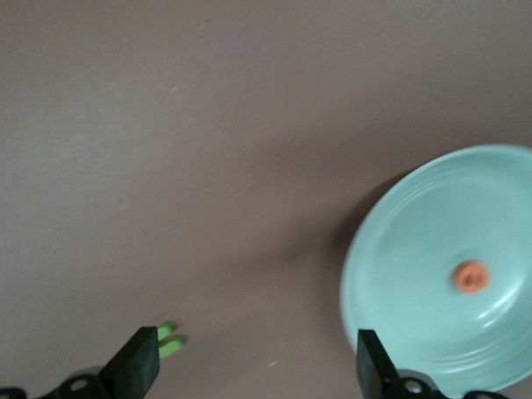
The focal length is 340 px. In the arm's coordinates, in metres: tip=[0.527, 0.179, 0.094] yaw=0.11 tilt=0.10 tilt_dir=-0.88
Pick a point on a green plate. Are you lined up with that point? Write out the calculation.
Green plate: pixel (423, 264)
Where the gripper would land: (260, 266)
Gap right in the image ≈ 0.125 m
Gap up in the image ≈ -0.001 m
Image right, in the arm's axes = (cos(yaw), sin(yaw)) = (cos(0.11), sin(0.11)) = (0.994, 0.110)
Image up, in the arm's axes = (-sin(yaw), cos(yaw)) = (-0.110, 0.994)
Move = gap right × image right + gap up × image up = 0.125 × (0.994, 0.110) + (-0.001) × (-0.110, 0.994) = (0.124, 0.013) m
Target = tip + move = (0.527, 0.179) + (0.124, 0.013) = (0.651, 0.192) m
Distance to move = √(0.124² + 0.013²) = 0.125 m
Lined up (within 0.02 m)? 0.125 ≥ 0.02, so no
